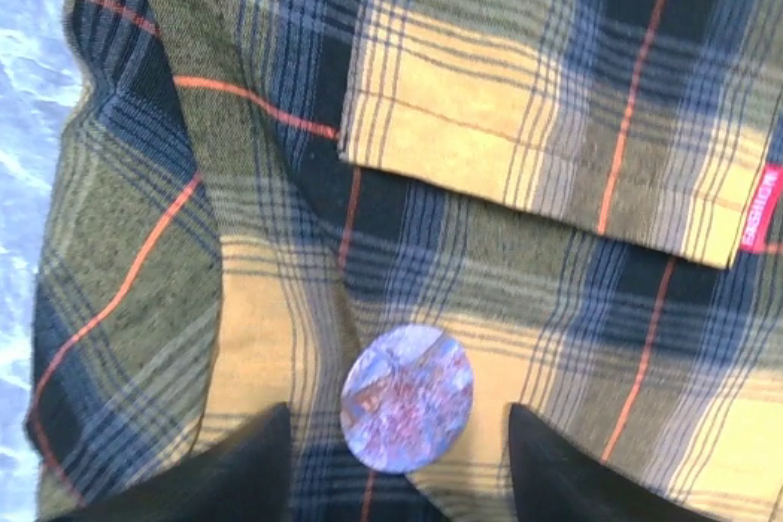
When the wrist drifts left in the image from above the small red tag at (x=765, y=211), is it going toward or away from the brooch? toward
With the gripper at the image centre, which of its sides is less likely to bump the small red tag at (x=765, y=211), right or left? left
